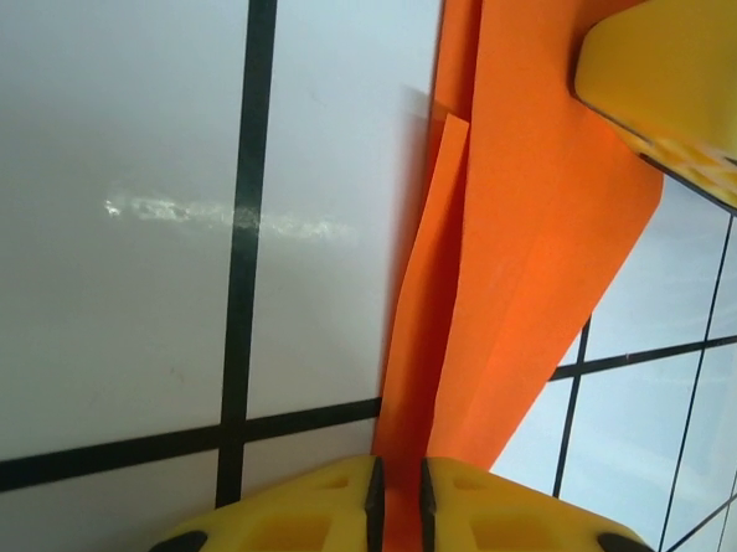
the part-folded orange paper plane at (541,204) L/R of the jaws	right
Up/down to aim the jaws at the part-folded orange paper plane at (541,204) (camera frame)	up
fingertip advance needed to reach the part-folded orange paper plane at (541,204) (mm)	40
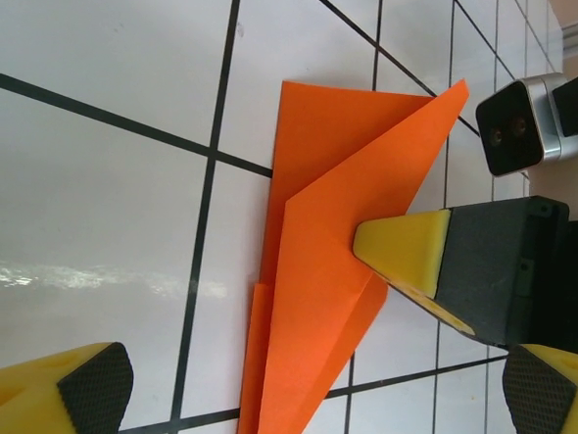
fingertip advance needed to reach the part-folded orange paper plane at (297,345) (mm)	56
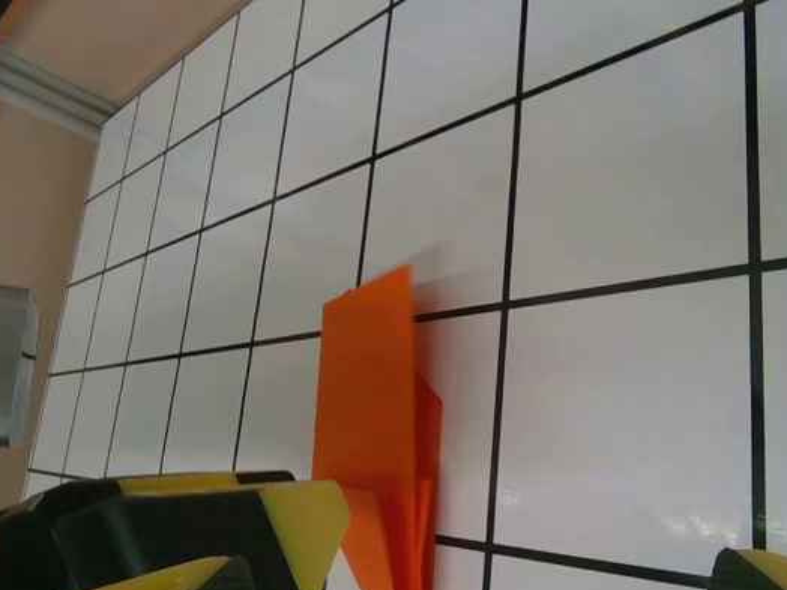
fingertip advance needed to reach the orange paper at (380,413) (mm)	166
